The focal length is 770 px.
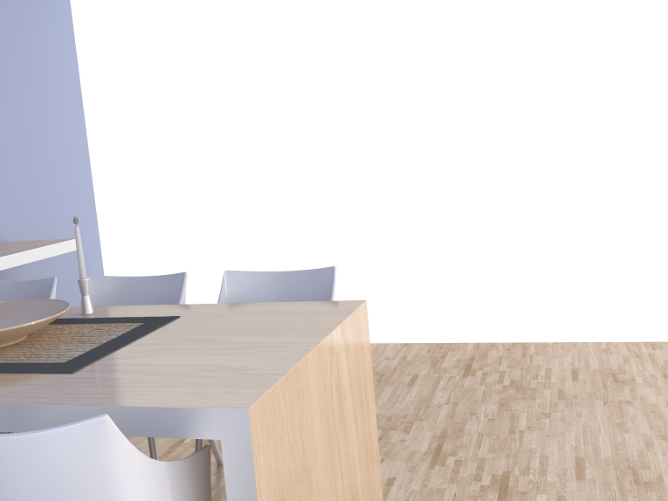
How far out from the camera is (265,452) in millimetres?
1635

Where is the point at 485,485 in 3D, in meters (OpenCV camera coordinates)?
(0.53, 0.82, 2.73)

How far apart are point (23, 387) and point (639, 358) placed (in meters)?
3.16

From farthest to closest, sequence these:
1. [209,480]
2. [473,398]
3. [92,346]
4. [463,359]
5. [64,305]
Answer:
[463,359], [473,398], [64,305], [92,346], [209,480]

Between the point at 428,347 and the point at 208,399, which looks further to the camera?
the point at 428,347

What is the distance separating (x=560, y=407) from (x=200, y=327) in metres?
1.82

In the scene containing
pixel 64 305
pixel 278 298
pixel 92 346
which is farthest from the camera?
pixel 278 298

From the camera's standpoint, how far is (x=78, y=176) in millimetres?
4927

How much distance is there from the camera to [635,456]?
2.86 metres

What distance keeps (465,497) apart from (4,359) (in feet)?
5.09

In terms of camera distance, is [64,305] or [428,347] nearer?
[64,305]

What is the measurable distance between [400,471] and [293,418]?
1214mm

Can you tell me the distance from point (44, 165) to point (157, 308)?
236cm

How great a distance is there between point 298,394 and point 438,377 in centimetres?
222

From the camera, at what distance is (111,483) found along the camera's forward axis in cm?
141

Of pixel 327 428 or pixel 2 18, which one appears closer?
pixel 327 428

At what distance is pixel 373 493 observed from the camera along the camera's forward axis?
249 cm

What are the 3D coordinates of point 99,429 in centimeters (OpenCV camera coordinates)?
(-42, 32, 137)

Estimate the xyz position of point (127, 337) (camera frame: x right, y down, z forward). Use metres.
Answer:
(-0.60, 0.25, 2.26)

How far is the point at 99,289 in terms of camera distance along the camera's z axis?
10.1 ft

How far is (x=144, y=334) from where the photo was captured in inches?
89.5

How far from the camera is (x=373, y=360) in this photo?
435cm

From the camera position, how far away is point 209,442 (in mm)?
3057
